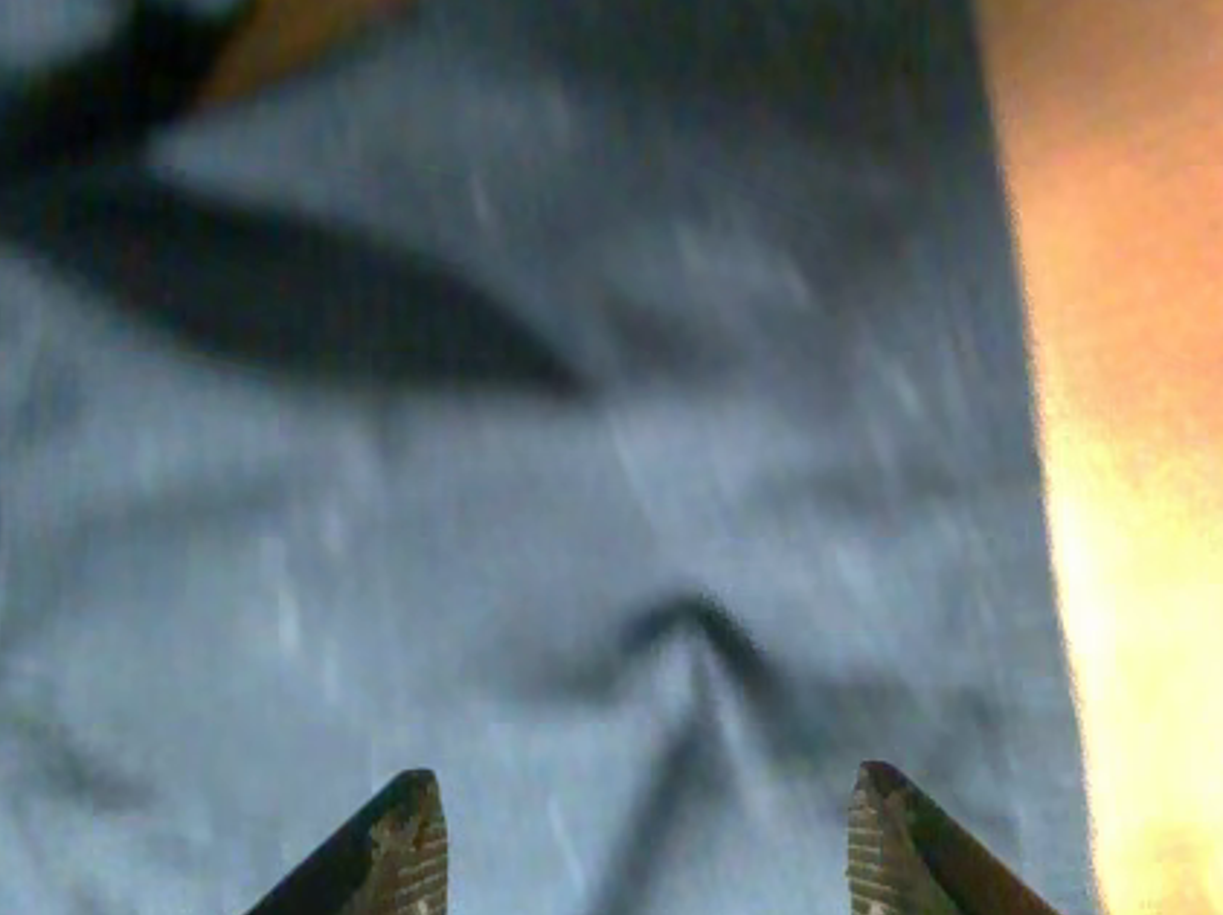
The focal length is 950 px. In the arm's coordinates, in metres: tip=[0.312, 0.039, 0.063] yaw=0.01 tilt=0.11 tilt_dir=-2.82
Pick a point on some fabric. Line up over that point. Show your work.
Fabric: at (382, 425)
Going straight down, the gripper lands at: (693, 492)
Error right in the picture ≈ -0.056 m
Error up in the picture ≈ 0.009 m
Picture right, in the arm's axes = (cos(yaw), sin(yaw)) = (cos(0.01), sin(0.01)) = (1.000, 0.010)
Picture up, in the arm's axes = (-sin(yaw), cos(yaw)) = (-0.010, 1.000)
Move = error right × picture right + error up × picture up = -0.056 × (1.000, 0.010) + 0.009 × (-0.010, 1.000) = (-0.056, 0.008) m
New position = tip + move = (0.312, 0.039) + (-0.056, 0.008) = (0.256, 0.047) m
Distance to move = √((-0.056)² + 0.008²) = 0.057 m
Lined up to begin with (within 0.02 m)? 0.057 ≥ 0.02, so no
